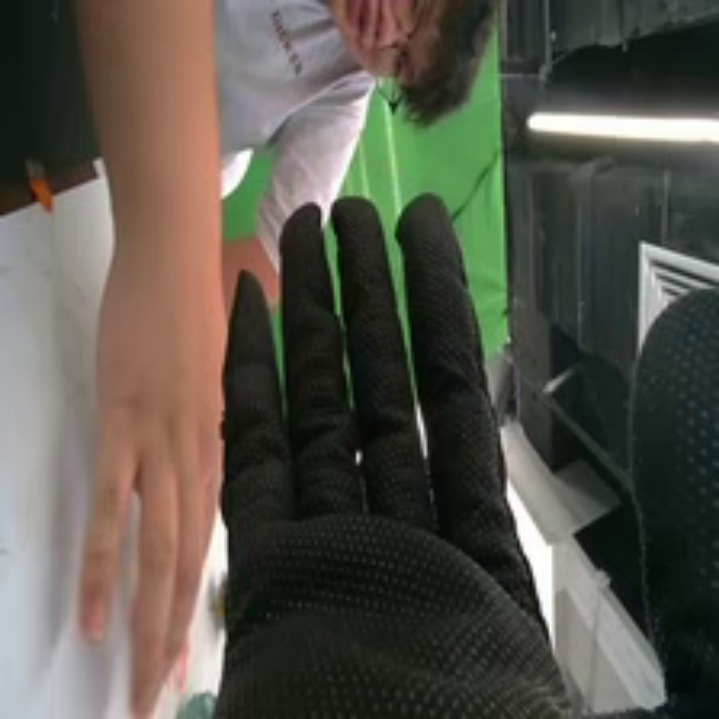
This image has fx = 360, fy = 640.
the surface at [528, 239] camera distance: 2.876 meters
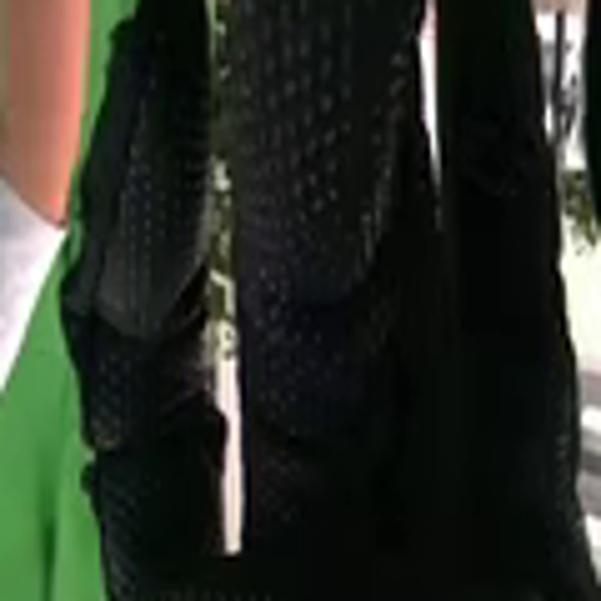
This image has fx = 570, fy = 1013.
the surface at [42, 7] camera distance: 0.600 meters
